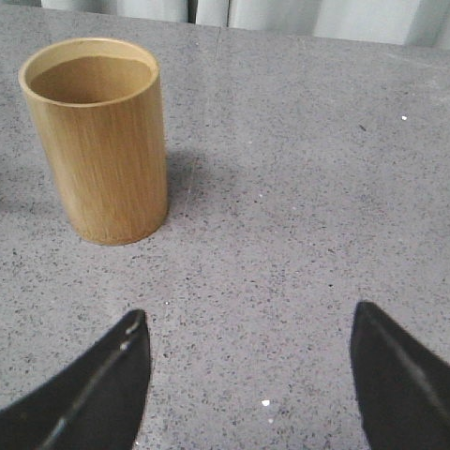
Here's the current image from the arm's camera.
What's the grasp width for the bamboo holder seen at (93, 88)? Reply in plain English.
About 0.076 m, judging by the image.
